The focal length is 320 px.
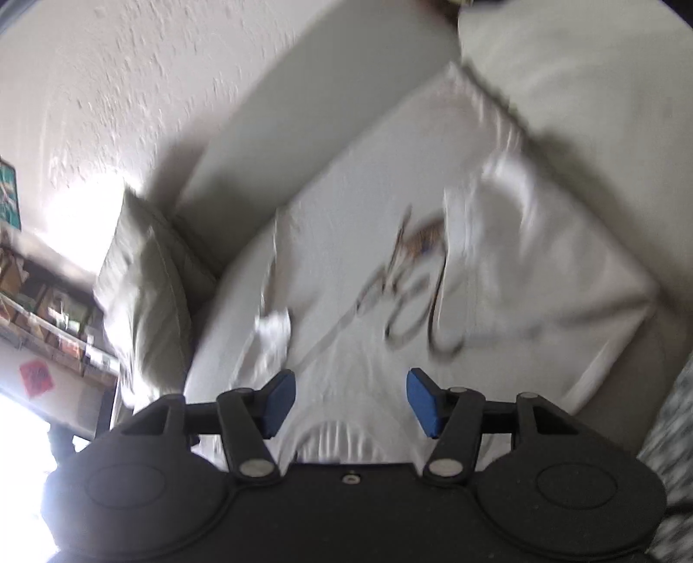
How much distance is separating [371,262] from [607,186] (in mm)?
215

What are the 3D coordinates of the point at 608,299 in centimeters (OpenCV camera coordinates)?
(11.7, -0.1, 11.4)

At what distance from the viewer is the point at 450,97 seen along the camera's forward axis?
0.352 meters

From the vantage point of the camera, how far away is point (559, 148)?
0.196m

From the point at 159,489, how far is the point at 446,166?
32.6 cm

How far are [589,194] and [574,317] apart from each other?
0.330 feet

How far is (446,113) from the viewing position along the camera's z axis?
0.342 m

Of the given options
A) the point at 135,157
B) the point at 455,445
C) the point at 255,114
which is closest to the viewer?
the point at 455,445

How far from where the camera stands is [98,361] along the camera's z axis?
1.585m

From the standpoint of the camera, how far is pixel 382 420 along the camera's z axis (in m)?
0.182

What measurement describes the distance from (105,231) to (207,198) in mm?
724

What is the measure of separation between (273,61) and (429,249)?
56.6 cm

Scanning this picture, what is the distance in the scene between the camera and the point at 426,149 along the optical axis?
0.336 meters

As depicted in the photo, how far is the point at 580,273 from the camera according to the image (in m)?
0.131

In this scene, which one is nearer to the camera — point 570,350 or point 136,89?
point 570,350

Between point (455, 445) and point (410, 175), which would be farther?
point (410, 175)

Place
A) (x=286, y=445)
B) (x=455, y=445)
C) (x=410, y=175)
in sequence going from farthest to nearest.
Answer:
(x=410, y=175)
(x=286, y=445)
(x=455, y=445)

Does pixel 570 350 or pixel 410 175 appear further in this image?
pixel 410 175

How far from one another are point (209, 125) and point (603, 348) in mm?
927

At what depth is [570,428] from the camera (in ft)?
0.209

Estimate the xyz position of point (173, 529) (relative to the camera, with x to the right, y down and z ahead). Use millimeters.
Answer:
(-29, 37, 35)

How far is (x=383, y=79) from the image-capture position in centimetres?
46.3

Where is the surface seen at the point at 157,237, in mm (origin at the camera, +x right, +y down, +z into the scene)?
(-543, -174, 758)
